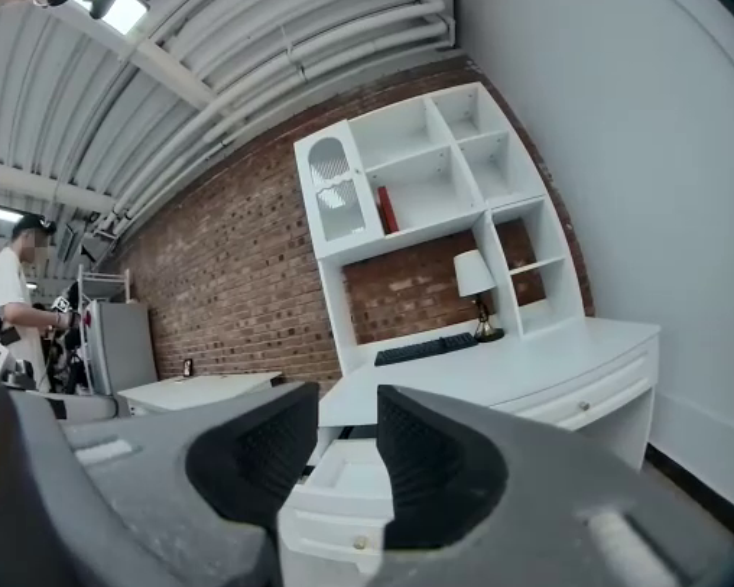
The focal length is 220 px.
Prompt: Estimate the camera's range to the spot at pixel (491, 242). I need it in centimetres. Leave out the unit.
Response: 78.5

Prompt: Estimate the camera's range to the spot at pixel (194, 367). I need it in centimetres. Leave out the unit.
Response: 145.8

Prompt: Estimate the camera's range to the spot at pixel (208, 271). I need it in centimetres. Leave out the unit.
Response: 142.6

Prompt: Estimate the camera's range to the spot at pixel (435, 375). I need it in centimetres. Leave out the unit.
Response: 67.1

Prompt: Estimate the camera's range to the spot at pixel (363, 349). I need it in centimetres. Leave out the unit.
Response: 108.1

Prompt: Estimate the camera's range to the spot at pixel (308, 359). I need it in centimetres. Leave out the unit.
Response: 123.6

